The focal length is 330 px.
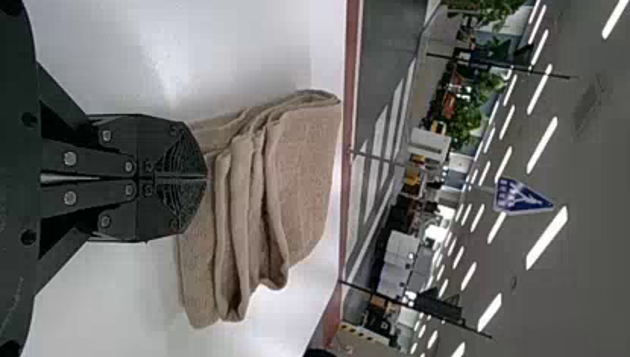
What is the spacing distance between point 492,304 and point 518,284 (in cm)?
104.2

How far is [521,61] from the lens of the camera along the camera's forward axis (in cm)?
566.2

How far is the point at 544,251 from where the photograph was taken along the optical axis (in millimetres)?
4649

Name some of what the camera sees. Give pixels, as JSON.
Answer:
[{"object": "towel", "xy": [301, 172]}]

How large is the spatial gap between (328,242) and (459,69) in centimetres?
1343.6

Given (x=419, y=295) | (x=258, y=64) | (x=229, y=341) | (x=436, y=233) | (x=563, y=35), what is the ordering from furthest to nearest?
(x=436, y=233), (x=563, y=35), (x=419, y=295), (x=229, y=341), (x=258, y=64)

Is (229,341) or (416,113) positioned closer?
(229,341)

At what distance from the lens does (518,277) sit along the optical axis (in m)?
5.323

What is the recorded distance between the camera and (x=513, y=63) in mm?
5718

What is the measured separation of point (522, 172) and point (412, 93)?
2943mm

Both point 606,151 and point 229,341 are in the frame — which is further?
point 606,151

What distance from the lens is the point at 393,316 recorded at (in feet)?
33.227

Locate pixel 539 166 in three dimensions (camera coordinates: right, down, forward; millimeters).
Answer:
(4214, -230, 6101)

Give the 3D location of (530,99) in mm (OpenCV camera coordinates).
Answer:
(5462, -2005, 8237)

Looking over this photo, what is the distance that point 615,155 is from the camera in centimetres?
357.8

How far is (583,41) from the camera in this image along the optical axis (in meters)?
5.775

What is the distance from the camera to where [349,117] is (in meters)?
3.431

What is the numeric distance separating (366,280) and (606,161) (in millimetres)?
5867
